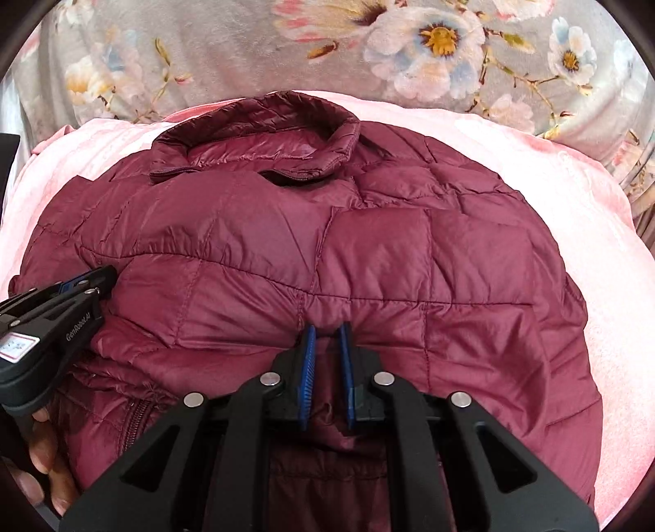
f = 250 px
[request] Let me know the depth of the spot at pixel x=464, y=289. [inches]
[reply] 4.7 in
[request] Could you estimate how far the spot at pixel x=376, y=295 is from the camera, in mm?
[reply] 125 mm
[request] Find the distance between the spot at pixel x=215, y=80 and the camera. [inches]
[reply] 12.8 in
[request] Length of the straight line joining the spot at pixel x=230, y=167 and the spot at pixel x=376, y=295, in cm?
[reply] 19.6 cm
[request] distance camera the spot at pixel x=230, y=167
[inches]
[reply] 9.0 in
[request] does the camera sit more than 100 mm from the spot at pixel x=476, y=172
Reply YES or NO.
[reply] YES
